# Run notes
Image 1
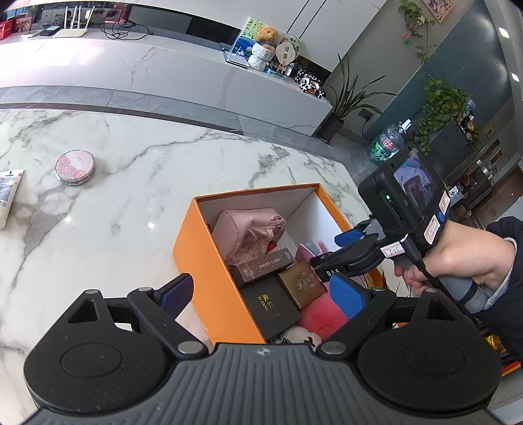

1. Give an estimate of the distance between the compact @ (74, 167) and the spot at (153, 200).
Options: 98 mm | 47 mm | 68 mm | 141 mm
141 mm
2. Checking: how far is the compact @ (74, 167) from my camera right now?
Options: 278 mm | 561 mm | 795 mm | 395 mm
278 mm
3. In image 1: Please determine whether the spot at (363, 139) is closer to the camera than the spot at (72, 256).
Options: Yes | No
No
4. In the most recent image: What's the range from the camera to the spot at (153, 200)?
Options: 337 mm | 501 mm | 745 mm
337 mm
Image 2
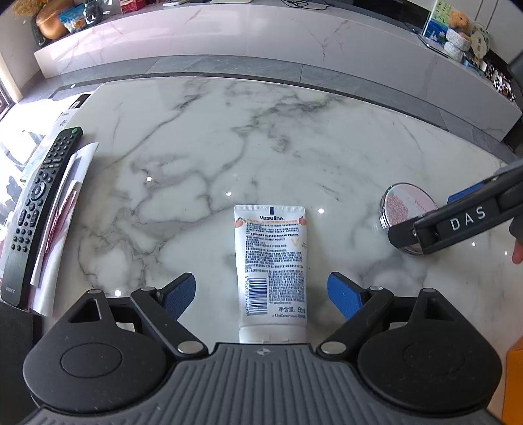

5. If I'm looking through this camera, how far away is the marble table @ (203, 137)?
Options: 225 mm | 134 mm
225 mm
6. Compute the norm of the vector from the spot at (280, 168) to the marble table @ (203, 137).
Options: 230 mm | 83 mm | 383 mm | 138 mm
83 mm
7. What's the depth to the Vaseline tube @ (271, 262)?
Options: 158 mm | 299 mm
158 mm
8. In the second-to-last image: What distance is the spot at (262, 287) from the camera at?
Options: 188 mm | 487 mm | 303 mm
303 mm
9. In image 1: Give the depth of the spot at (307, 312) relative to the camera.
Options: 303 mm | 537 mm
303 mm
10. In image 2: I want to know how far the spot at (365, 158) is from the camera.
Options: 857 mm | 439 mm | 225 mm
225 mm
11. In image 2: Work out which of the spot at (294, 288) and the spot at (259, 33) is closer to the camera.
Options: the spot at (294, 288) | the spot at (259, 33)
the spot at (294, 288)
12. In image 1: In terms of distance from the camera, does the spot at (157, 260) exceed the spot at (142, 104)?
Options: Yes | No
No
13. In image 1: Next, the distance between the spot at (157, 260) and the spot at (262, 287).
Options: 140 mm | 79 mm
140 mm
